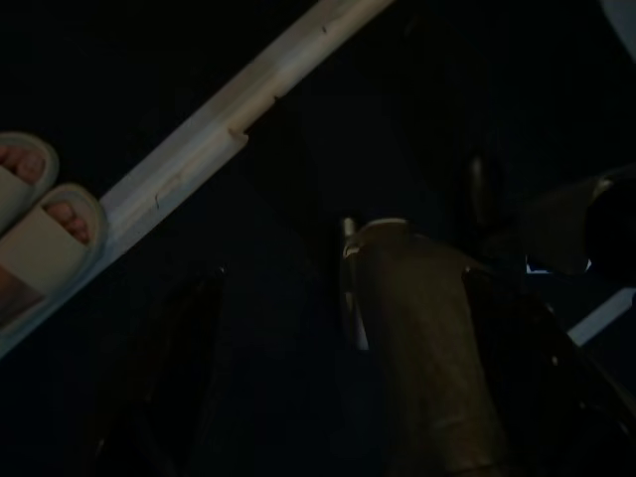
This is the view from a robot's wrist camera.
How far does the spot at pixel (194, 264) lie from the point of view of this shot?
[A] 0.378 m
[B] 0.597 m
Answer:
B
The spot at pixel (401, 148) — depth?
[A] 0.627 m
[B] 4.869 m
[C] 1.241 m
[D] 2.458 m
Answer:
A
Need depth of the spot at pixel (263, 124) from the camera.
[A] 0.592 m
[B] 0.350 m
Answer:
A
Which has more distance from the camera: the spot at pixel (134, 247) or the spot at pixel (560, 262)?
[A] the spot at pixel (560, 262)
[B] the spot at pixel (134, 247)
Answer:
B
